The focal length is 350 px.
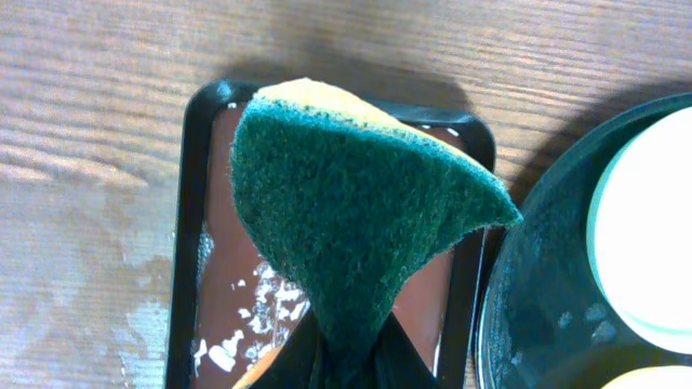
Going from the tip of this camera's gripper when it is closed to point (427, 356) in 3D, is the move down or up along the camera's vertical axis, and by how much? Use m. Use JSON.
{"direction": "down", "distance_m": 0.086}

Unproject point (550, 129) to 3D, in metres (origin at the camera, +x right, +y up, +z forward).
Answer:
(0.156, 0.051, 0.269)

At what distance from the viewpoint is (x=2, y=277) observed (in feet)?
0.758

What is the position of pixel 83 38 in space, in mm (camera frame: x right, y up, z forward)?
(-175, 103, 229)

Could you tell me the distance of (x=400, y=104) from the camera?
0.229 m

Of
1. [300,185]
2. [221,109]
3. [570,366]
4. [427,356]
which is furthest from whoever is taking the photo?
[570,366]

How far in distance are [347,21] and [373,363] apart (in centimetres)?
23.4

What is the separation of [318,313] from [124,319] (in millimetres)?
231

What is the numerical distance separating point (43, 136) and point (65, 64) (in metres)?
0.050

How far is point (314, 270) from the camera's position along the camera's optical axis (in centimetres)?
7.1

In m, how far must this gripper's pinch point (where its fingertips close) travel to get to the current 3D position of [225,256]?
0.167

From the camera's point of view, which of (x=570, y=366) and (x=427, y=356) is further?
(x=570, y=366)

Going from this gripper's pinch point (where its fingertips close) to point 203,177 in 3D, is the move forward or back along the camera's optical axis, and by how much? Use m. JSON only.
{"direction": "forward", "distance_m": 0.133}

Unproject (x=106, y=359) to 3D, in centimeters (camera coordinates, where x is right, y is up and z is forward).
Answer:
(-16.8, -11.4, 24.1)

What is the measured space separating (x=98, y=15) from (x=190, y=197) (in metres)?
0.139

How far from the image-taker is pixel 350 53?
0.816 ft

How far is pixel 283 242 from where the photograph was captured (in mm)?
73

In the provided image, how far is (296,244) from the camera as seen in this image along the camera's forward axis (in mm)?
71

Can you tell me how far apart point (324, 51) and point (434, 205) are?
0.207 metres

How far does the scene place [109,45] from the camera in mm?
231

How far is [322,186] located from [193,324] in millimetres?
217

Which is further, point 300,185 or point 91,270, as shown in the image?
point 91,270

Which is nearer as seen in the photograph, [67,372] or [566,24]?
[67,372]

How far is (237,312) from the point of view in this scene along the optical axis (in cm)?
24.3

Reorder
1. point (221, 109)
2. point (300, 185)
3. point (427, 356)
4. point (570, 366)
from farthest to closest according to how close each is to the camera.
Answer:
point (570, 366), point (427, 356), point (221, 109), point (300, 185)

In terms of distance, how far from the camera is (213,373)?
0.244 meters

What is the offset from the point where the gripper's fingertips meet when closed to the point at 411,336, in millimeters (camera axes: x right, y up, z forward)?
(47, -70, 162)
